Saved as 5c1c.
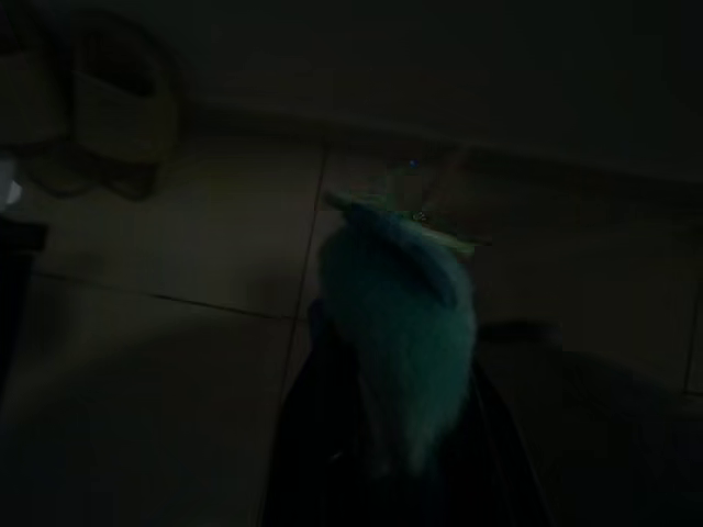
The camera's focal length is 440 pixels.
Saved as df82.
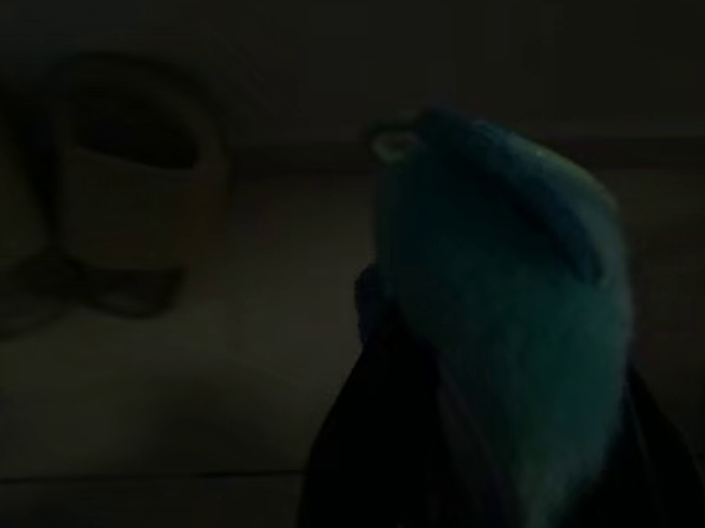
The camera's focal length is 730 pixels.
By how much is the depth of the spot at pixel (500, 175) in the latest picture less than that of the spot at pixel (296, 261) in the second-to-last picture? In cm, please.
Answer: 58.1 centimetres.
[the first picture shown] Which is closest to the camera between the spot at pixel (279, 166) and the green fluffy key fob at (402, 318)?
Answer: The green fluffy key fob at (402, 318).
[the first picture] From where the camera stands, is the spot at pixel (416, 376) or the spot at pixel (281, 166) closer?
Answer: The spot at pixel (416, 376).
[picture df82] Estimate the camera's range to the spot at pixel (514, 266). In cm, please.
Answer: 6.6 centimetres.
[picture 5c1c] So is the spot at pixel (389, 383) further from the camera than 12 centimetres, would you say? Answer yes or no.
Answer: No.
